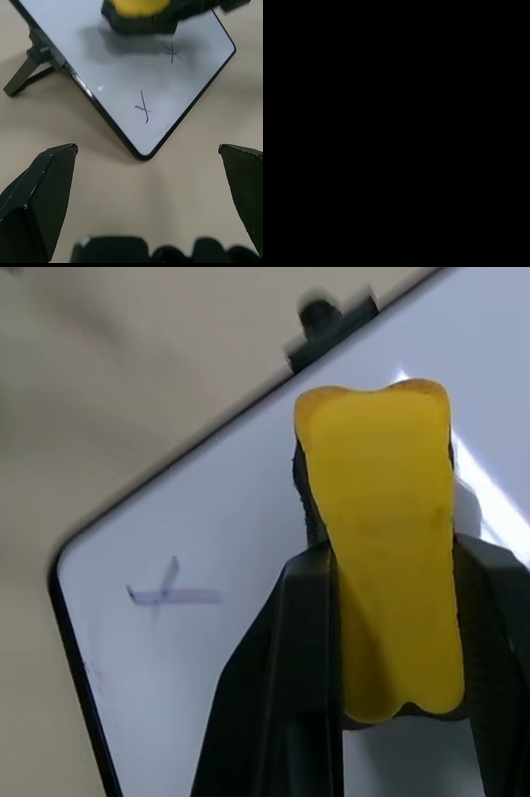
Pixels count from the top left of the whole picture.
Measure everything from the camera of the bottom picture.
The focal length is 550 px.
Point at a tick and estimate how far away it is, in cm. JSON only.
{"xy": [170, 591], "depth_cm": 16.1}
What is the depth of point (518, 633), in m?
0.07
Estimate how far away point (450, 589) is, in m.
0.09
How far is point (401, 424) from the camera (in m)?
0.10
